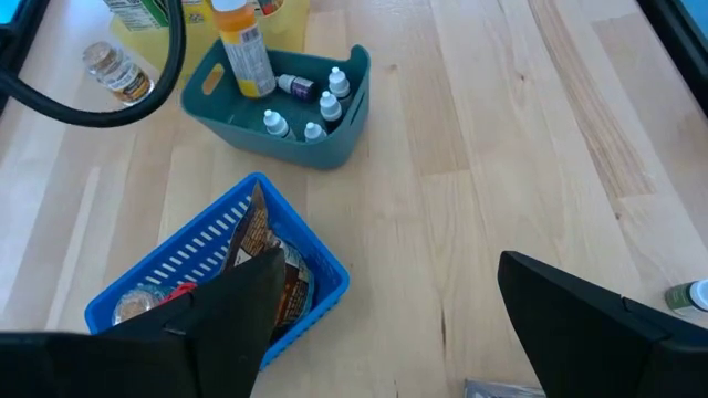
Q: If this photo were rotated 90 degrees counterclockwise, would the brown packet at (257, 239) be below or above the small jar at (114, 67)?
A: above
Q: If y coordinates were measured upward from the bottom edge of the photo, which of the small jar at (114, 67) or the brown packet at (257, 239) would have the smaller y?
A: the brown packet
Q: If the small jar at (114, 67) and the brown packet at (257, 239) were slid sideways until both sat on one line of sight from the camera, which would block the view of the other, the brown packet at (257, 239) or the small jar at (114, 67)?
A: the brown packet
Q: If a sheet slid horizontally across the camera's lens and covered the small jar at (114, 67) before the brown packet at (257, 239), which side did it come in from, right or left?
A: left
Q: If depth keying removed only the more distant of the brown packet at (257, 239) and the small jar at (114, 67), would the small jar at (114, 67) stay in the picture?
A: no
